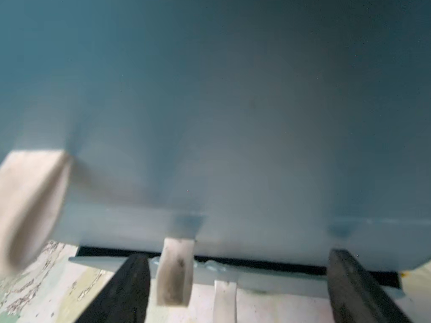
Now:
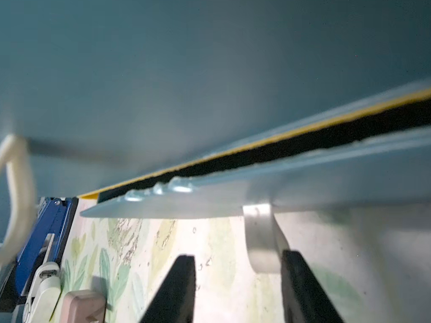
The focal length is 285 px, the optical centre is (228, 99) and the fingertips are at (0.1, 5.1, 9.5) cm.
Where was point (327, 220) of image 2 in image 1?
[249, 292]
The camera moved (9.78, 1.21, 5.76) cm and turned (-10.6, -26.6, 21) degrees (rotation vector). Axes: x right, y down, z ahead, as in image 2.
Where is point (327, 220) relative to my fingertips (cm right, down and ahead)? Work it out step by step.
In image 1: (249, 292)
Lens distortion: small
With the camera's turn undone = (249, 292) rotated by (10.6, 26.6, -21) degrees = (456, 207)
Shift in x = 456 − 327 = 129 px
Pixels from centre = 456 − 228 = 228 px
Depth = (focal length × move right − pixels from centre × move ahead) / shift = (285 × 9.78 − 228 × 5.76) / 129 = (2787.3 − 1313.28) / 129 = 1474.02 / 129 = 11.4 cm
Right of the camera ≈ 4.0 cm
Down from the camera ≈ 4.6 cm
Offset = (right, down, depth) − fingertips = (4.0, 4.6, 11.4) − (0.1, 5.1, 9.5) = (3.9, -0.5, 1.9) cm
Between the fingers? no
